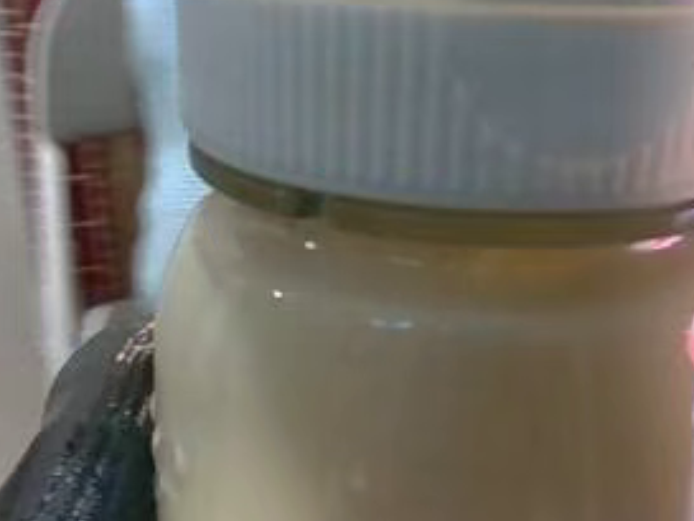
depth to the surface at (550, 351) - 5.7 cm.
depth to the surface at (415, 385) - 5.7 cm.
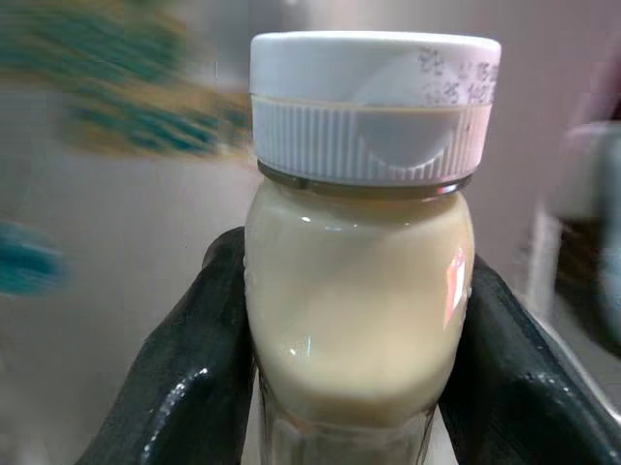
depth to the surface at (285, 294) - 6.0 cm.
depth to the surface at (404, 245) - 5.7 cm.
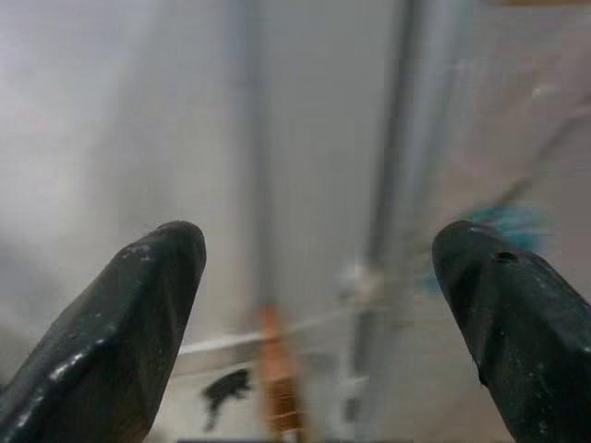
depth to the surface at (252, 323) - 90.8 cm.
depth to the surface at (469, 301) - 8.4 cm.
